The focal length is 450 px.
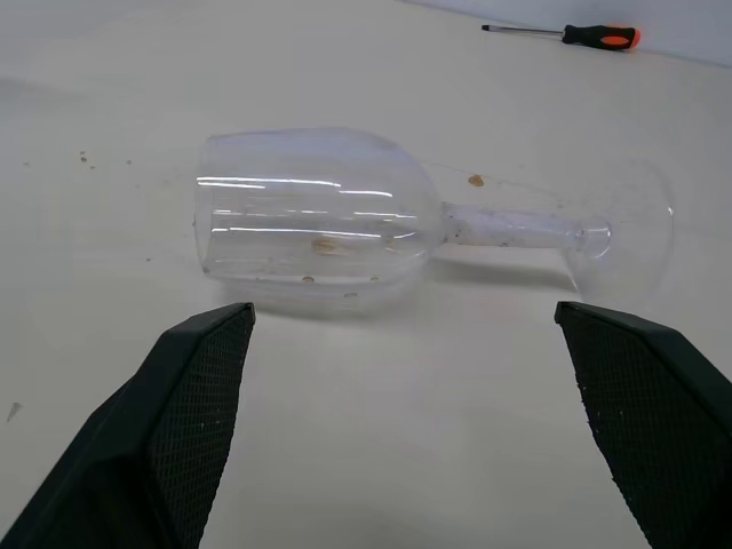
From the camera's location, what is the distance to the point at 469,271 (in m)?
0.218

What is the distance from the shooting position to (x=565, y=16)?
534 millimetres

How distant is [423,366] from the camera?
0.583 feet

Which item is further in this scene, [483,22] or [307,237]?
[483,22]

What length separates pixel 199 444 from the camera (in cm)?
7.0

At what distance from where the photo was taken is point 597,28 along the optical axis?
1.679ft

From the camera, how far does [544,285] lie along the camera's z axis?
217 mm

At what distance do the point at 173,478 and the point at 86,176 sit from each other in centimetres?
23.9

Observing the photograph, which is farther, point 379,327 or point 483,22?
point 483,22

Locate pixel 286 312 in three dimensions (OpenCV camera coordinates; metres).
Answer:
(-0.033, 0.017, 0.192)

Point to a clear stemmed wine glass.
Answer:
[343,224]

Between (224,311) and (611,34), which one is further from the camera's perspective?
(611,34)

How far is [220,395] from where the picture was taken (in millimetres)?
79

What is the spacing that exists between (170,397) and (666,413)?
0.074m

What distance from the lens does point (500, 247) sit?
0.232 metres

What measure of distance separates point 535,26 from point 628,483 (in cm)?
61.1

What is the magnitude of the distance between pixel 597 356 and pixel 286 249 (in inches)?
6.17

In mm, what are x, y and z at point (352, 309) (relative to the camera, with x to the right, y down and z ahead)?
(-4, 16, 198)
